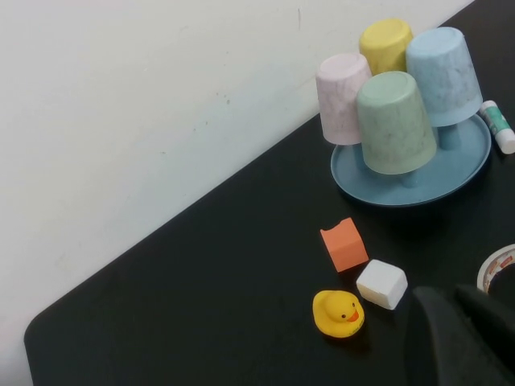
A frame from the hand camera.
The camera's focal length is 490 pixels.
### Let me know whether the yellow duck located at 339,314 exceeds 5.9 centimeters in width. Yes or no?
No.

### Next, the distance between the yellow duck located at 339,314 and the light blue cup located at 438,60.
26.1 centimeters.

